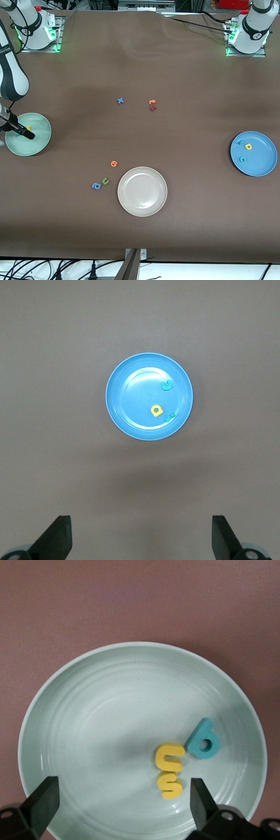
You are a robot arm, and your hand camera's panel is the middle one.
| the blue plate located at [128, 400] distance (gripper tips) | 16 inches |
